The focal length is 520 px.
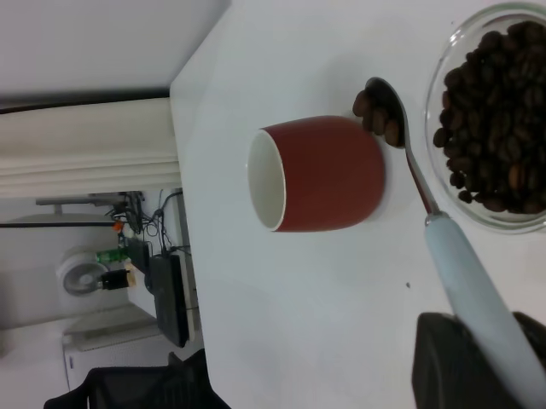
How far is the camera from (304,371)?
23.46 inches

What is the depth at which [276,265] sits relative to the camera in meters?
0.629

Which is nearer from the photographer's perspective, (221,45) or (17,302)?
(221,45)

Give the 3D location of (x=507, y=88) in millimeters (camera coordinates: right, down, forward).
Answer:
(95, -49, 209)

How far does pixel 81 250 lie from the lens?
3.046m

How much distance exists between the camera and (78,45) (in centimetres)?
77.1

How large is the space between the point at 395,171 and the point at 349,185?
3.8 cm

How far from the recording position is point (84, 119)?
0.976 metres

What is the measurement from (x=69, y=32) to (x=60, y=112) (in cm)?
27.2

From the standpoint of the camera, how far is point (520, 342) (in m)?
0.109

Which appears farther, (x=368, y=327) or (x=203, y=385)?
(x=203, y=385)

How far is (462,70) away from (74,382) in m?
3.157

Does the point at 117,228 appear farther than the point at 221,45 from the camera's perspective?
Yes

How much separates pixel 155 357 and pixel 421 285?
289.9 centimetres

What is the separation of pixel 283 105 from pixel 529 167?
14.83 inches

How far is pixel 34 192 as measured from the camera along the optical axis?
98.8 centimetres

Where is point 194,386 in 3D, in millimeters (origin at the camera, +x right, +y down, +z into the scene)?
(-305, 730, 2152)

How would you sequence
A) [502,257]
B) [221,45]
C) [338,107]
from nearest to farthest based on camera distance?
[502,257] → [338,107] → [221,45]

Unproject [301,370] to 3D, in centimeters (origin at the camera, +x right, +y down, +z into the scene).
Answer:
(3.8, 18.6, 60.3)

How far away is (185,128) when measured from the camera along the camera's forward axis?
937mm

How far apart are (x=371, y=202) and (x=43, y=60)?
640 millimetres

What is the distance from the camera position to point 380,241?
0.423m

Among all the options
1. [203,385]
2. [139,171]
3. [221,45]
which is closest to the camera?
[221,45]
